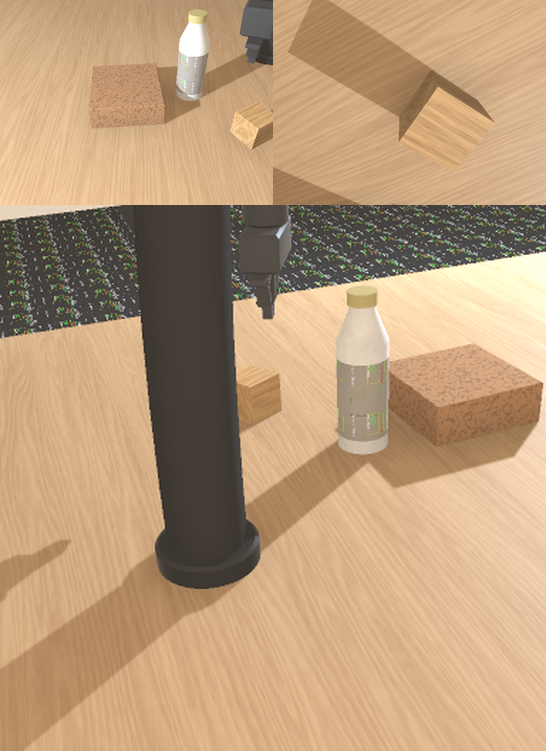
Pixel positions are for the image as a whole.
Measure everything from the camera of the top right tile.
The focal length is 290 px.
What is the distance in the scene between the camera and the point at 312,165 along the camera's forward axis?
25.8 centimetres

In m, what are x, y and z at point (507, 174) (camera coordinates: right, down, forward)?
(0.091, 0.067, 0.267)

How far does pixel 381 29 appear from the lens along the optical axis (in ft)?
0.73

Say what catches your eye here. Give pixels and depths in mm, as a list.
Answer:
- block (443,123): 196 mm

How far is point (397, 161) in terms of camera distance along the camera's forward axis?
259 mm

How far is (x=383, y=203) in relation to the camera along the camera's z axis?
274 millimetres

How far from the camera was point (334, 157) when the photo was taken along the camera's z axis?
0.840ft

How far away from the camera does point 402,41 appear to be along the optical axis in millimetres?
225

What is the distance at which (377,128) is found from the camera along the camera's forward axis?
24.8cm

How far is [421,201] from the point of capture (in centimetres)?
27.5
